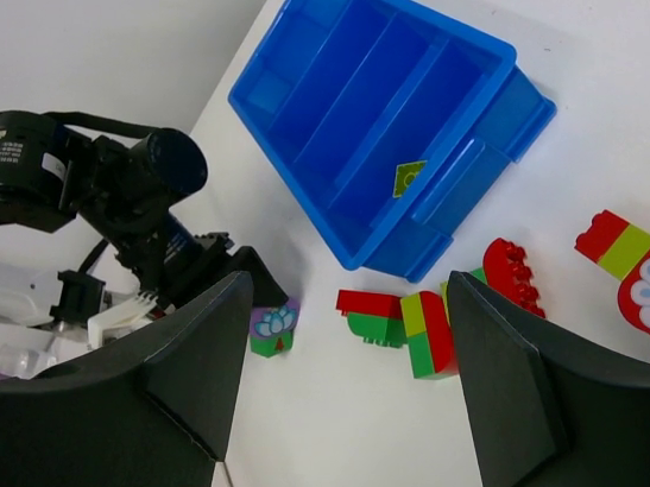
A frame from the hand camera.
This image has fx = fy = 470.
Query: Fill the blank with left or right so the sentence is correct for the camera view: 'The gripper is not to the ___ of the yellow-green brick at 632,244.'
Result: right
Query: Which gripper side, left or right, should face the yellow-green brick at 632,244 for a sideways push, as the camera sees it?
Result: right
